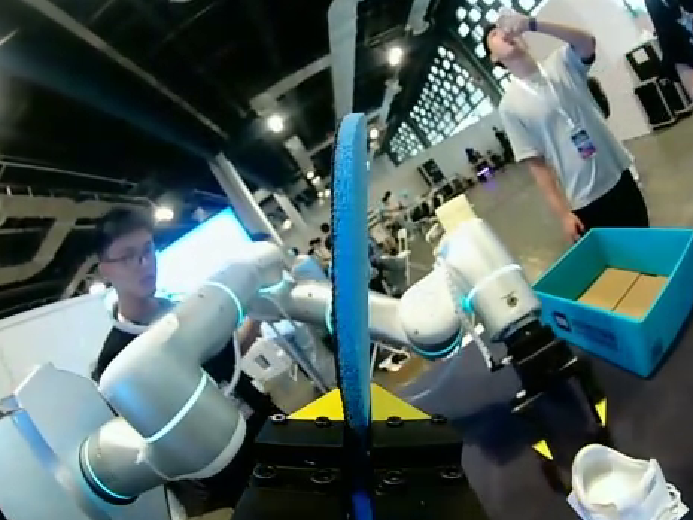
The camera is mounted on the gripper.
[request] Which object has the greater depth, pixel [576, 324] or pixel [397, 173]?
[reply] pixel [397, 173]
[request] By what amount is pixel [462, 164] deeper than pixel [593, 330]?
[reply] about 638.5cm
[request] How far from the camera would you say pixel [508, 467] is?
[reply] about 42.7cm
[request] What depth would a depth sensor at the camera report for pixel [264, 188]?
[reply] about 727.8cm
